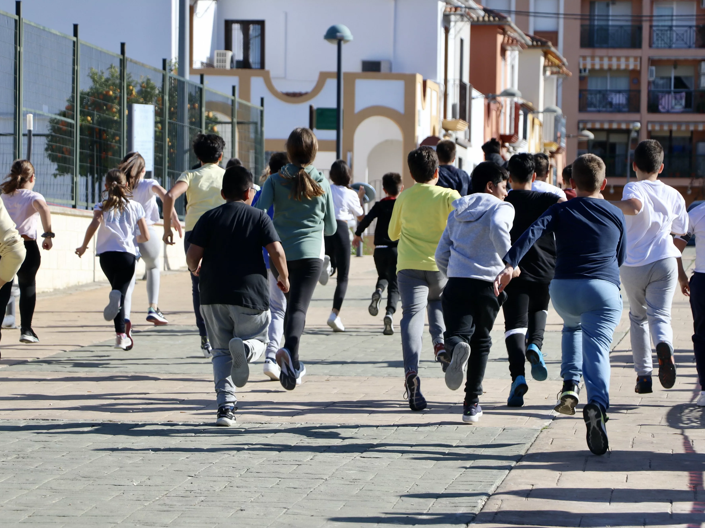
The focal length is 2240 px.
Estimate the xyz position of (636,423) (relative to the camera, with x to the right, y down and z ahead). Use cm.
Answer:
(172, 97, 1357)

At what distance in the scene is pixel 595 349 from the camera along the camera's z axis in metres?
12.1

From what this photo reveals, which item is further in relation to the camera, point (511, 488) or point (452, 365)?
point (452, 365)

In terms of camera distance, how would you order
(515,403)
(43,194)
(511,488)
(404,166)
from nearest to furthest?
1. (511,488)
2. (515,403)
3. (43,194)
4. (404,166)

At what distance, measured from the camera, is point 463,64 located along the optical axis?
252ft

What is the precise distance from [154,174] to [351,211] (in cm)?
1448

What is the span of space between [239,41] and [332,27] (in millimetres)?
28287

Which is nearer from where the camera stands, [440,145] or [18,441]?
[18,441]

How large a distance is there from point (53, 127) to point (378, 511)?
2159 centimetres

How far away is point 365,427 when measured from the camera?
44.2 ft

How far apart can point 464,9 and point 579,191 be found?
186 ft

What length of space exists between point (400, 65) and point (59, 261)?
37.5 meters

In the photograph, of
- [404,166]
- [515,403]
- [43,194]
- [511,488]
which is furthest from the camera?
[404,166]

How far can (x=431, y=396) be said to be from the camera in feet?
51.9

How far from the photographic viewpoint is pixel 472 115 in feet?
261

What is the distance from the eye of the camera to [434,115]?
6856 centimetres

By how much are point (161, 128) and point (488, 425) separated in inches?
1002

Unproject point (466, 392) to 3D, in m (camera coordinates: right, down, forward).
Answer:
(0.69, 0.78, 13.58)

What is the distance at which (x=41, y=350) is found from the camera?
20.0 m

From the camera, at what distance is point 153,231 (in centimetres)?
2143

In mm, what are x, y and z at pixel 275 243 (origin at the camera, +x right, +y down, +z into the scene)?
(-466, -122, 13579)

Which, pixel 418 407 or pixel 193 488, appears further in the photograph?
pixel 418 407

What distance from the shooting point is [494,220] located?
44.5 ft
